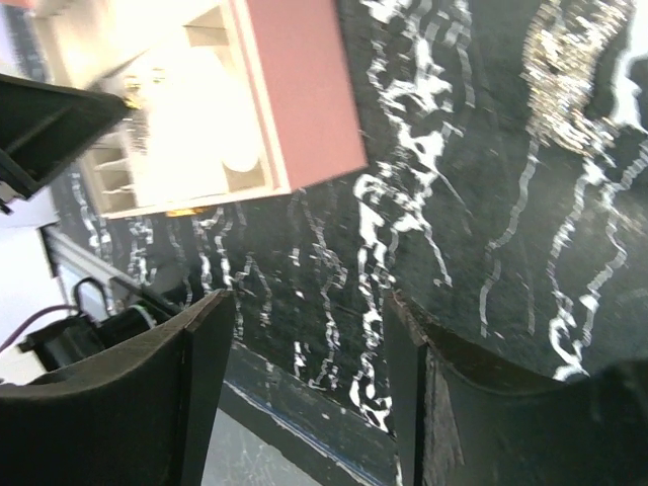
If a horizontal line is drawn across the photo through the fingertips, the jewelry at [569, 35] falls above it.
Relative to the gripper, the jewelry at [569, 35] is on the right.
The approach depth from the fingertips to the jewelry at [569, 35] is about 11.9cm.
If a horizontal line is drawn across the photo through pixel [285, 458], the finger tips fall above it.
